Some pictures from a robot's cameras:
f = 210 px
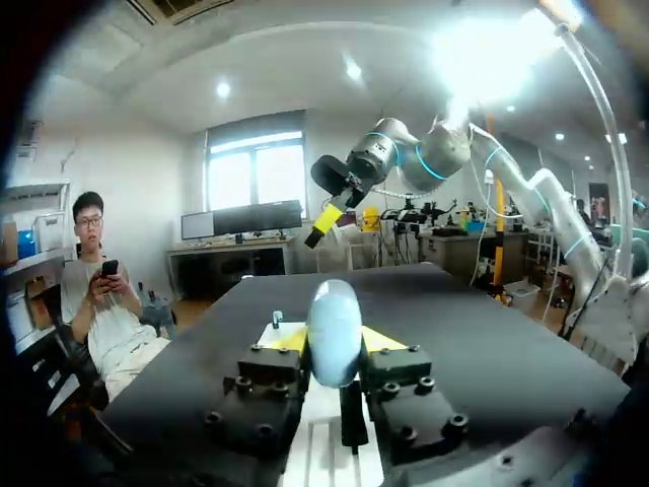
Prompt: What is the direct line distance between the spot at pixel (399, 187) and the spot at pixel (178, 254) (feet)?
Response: approximately 10.2 feet

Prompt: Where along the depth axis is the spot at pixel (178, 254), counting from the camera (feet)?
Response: approximately 7.6 feet

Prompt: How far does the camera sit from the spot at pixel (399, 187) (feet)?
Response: approximately 8.7 feet

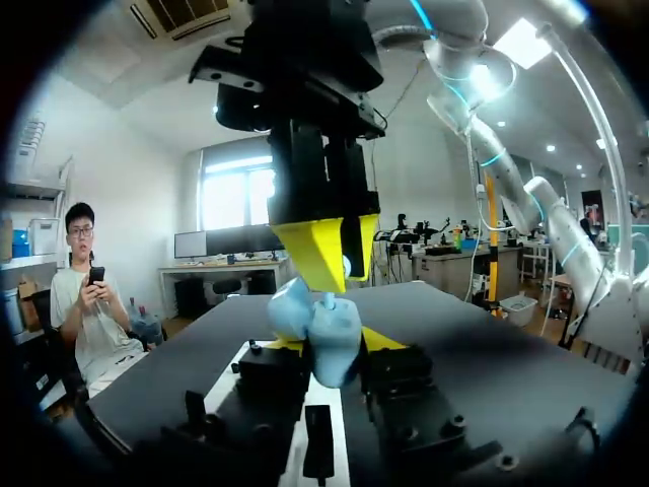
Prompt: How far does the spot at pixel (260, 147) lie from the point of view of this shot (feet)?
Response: approximately 8.8 feet

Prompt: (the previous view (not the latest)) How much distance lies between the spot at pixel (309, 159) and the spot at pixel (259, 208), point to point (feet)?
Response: approximately 3.1 feet

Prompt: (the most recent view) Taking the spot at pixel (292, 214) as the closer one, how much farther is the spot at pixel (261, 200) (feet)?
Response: approximately 8.9 feet

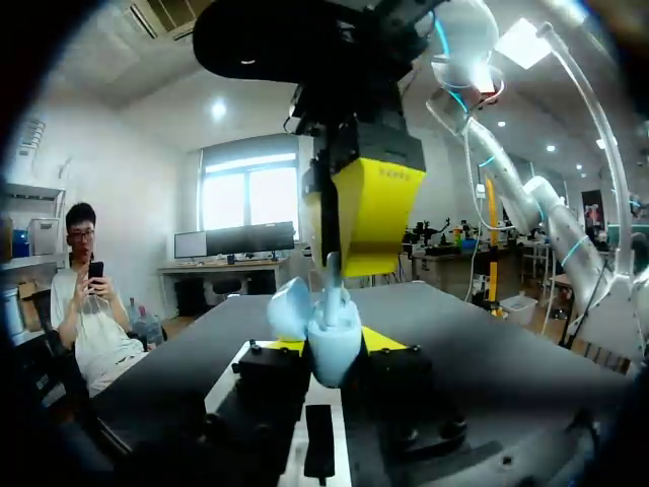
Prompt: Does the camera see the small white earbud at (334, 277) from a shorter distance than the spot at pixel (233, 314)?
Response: yes

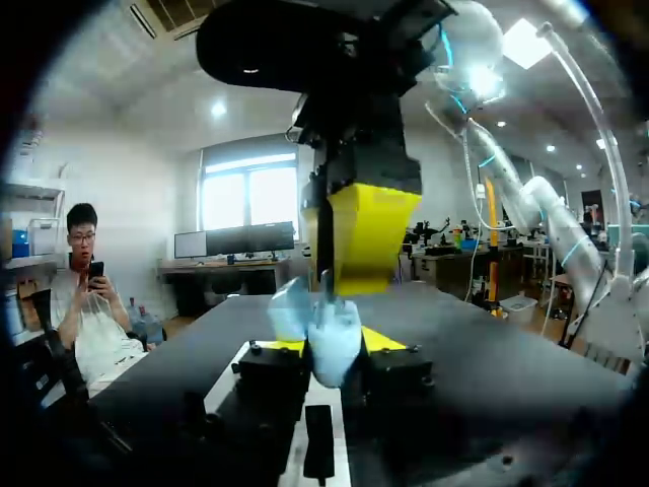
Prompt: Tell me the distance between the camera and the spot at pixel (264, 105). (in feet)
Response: approximately 6.8 feet

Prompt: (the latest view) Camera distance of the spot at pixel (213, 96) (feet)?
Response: approximately 5.5 feet

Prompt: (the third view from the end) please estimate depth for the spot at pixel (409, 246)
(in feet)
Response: approximately 6.1 feet

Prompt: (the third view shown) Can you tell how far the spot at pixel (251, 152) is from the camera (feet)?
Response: approximately 8.8 feet

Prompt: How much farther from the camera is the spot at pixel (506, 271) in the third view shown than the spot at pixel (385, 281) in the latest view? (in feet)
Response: 4.4 feet

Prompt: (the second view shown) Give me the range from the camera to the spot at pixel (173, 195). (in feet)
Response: approximately 7.6 feet

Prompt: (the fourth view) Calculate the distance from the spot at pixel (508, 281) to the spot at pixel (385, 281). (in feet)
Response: approximately 6.9 feet

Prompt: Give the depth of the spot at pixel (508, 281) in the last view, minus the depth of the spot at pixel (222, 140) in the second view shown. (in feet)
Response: -3.6 feet

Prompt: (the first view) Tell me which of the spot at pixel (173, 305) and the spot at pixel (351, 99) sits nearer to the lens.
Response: the spot at pixel (173, 305)

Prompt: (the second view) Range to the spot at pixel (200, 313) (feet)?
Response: approximately 7.6 feet

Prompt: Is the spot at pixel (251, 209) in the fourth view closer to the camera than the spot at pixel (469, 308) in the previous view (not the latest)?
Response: no

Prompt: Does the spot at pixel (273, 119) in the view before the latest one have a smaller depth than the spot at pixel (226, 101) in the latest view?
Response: no

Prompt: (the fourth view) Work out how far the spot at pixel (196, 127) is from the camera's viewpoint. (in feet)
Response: approximately 6.8 feet

